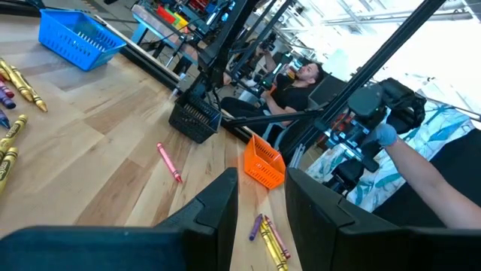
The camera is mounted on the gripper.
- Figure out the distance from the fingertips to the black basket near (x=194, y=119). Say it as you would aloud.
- four hundred thirty-seven millimetres
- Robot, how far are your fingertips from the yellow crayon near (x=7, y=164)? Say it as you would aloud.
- two hundred seventy-three millimetres
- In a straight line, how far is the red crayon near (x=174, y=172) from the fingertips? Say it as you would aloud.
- three hundred thirty millimetres
